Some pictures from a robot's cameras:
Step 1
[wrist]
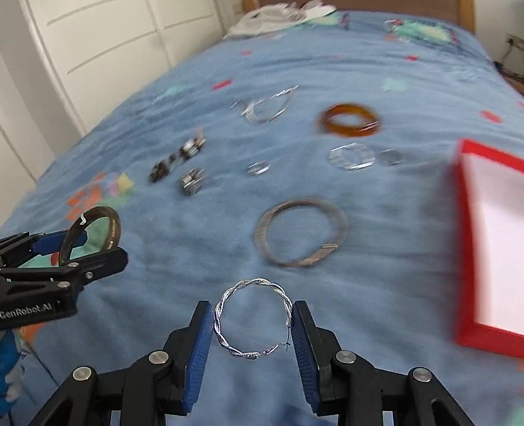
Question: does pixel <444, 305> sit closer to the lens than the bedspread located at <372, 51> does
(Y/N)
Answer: Y.

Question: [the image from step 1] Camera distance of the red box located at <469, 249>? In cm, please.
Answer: Estimated at 14.2 centimeters.

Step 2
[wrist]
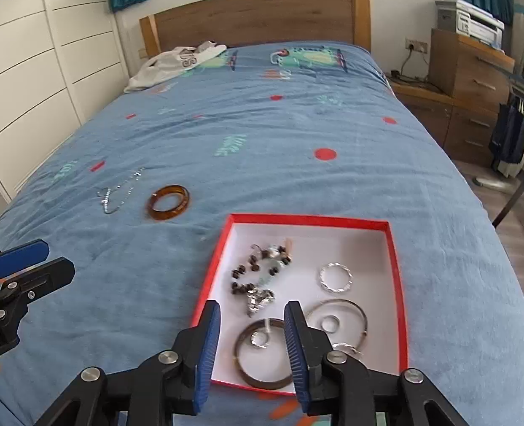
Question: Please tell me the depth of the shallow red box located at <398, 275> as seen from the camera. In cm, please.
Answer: The shallow red box located at <398, 275> sits about 24.3 centimeters away.

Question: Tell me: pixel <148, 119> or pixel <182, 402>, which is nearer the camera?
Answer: pixel <182, 402>

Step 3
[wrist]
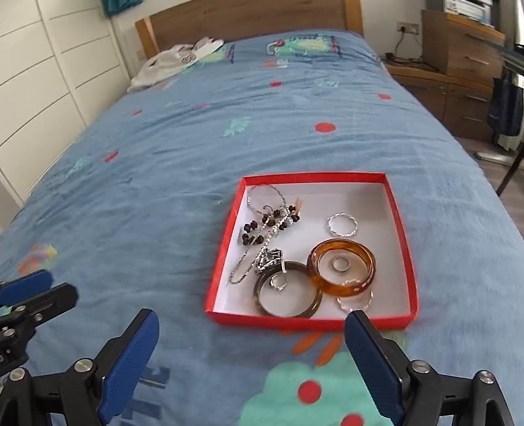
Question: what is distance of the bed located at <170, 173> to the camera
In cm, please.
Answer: Roughly 48.0 centimeters from the viewpoint.

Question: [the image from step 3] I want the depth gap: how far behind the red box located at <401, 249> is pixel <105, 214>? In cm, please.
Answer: Estimated 18.2 centimeters.

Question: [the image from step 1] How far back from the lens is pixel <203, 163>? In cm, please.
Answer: Somewhere near 31.5 centimeters.

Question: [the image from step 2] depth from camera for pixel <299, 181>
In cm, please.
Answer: It's 43.1 centimeters away.

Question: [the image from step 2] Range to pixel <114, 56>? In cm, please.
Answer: Looks like 153.0 centimeters.

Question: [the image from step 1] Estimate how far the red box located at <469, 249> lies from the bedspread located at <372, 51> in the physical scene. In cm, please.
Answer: I'd say 74.1 centimeters.

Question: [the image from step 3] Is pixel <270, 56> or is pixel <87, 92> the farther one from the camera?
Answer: Pixel <87, 92> sits farther back.

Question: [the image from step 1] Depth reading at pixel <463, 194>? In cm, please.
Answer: 17.6 centimeters, roughly.

